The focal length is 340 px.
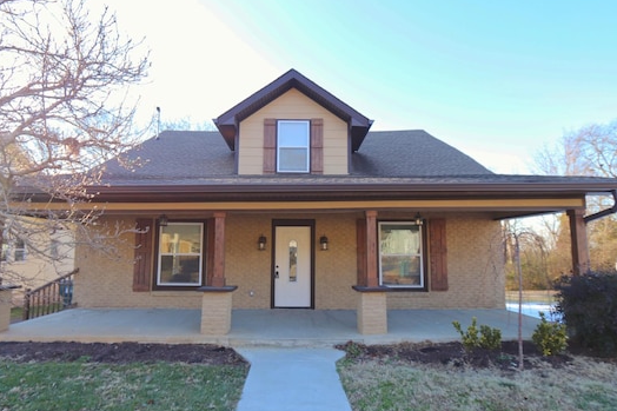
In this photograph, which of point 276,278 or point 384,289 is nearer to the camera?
point 384,289

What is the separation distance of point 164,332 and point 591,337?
7.04 meters

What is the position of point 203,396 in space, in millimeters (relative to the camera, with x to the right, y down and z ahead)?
(-1193, 2155, 3720)

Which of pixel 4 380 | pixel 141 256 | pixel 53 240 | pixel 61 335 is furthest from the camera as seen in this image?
pixel 141 256

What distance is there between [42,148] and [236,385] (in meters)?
3.48

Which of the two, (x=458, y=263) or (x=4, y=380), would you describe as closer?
(x=4, y=380)

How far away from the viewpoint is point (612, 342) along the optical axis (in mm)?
5199

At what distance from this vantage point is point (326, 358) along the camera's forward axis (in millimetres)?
5049

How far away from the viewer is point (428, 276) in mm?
8591

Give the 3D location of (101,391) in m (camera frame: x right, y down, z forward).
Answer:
(-2.40, 2.16, 3.78)

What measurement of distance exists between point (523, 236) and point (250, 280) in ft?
19.2

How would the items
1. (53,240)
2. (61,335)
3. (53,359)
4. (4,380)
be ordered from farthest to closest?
1. (61,335)
2. (53,359)
3. (4,380)
4. (53,240)

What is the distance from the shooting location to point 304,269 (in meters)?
8.48

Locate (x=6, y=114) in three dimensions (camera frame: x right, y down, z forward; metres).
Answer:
(-2.92, -0.87, 3.22)

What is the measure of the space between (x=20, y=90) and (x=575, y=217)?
28.6ft

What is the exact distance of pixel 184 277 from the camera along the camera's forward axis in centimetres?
837

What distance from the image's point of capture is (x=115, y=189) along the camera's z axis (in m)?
5.96

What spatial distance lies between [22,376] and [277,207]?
4421 mm

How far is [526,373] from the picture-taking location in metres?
4.49

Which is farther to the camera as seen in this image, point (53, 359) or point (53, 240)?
point (53, 359)

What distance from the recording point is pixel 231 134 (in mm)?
9018

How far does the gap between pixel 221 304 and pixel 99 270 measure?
4.34 meters

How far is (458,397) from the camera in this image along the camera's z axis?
148 inches
